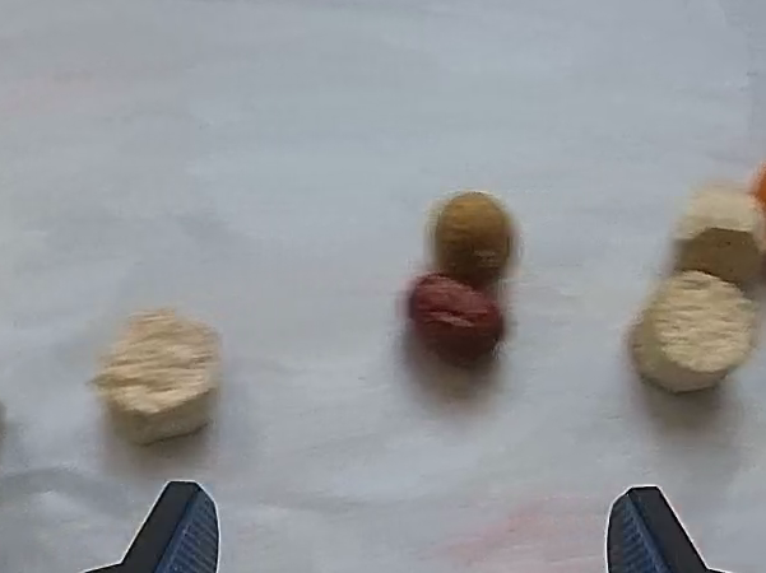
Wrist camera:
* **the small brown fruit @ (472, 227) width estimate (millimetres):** 21
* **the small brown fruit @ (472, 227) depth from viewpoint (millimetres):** 197
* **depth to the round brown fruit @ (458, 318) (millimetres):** 190
